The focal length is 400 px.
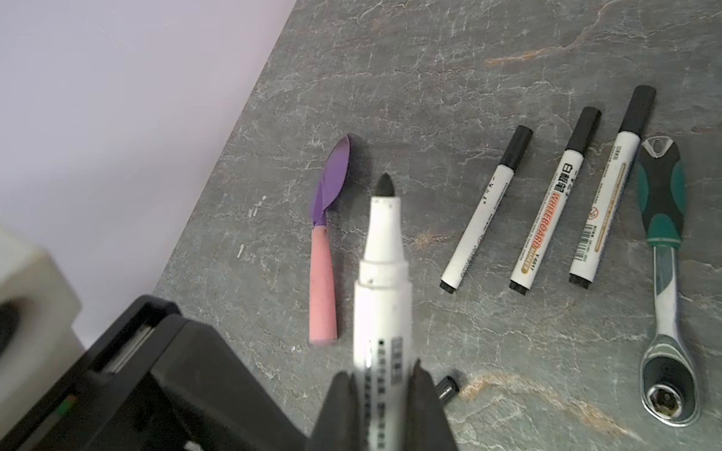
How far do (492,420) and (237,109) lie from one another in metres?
0.552

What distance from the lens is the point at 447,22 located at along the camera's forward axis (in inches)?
15.75

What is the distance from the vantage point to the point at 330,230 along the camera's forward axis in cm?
42.7

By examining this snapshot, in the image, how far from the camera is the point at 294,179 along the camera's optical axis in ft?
1.614

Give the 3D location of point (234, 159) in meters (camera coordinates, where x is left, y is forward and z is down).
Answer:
(0.189, 0.597, -0.096)

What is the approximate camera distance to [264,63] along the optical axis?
2.134 ft

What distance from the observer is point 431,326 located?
12.92 inches

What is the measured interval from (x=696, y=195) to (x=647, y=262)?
4.8 cm

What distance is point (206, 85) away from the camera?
601 millimetres

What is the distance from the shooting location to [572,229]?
10.94 inches

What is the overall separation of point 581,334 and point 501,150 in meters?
0.140

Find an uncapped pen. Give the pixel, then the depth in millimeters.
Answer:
(381, 256), 84 millimeters

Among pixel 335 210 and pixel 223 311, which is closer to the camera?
pixel 335 210

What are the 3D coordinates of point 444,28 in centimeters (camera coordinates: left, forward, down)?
(-8.9, 39.9, -19.5)

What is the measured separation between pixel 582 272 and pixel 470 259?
0.082 meters

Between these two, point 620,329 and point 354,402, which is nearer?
point 354,402

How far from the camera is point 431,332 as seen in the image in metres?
0.327

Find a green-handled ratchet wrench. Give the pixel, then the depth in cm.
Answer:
[661, 268], 23.3 cm

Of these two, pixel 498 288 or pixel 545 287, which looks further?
pixel 498 288
